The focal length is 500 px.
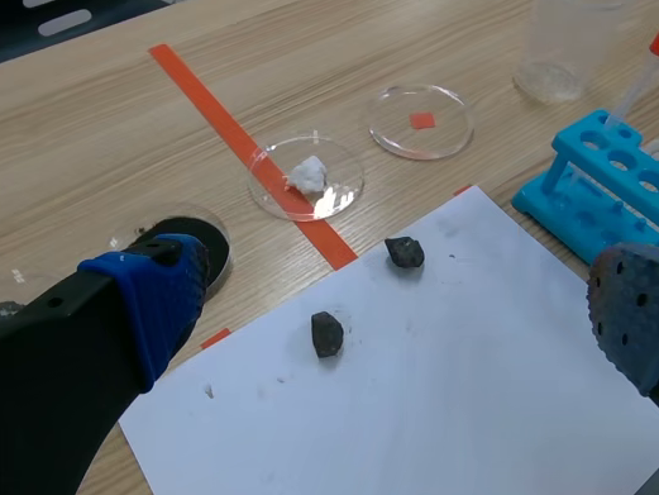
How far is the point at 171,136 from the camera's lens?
1.393 feet

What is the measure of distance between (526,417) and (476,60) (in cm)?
35.0

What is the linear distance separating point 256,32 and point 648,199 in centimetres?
39.8

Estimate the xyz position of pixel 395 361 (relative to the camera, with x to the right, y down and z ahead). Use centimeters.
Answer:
(4.1, 7.1, 30.6)

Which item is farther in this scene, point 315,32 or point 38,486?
point 315,32

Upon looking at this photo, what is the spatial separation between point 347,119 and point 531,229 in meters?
0.181

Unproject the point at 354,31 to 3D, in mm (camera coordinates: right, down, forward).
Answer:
(26, -224, 516)

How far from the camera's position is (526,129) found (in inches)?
16.90

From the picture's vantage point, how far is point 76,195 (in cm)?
38.7

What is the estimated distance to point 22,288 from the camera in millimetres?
339

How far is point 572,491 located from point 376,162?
26.5 centimetres

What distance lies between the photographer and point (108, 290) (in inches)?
3.39

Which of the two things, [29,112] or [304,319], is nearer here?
[304,319]

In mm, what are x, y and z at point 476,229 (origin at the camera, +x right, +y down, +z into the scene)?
(108, -13, 365)

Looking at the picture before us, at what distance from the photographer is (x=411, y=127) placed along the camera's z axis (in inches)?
16.92

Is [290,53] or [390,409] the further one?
[290,53]

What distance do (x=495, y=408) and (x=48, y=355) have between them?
0.883ft

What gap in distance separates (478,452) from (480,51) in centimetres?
38.9

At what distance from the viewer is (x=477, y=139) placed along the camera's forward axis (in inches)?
16.60

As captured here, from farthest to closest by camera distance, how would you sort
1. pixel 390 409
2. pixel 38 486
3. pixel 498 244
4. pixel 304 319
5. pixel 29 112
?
1. pixel 29 112
2. pixel 498 244
3. pixel 304 319
4. pixel 390 409
5. pixel 38 486

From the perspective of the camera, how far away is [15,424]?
6.8 centimetres

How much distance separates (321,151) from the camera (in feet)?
1.354

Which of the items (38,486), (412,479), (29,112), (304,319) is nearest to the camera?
(38,486)
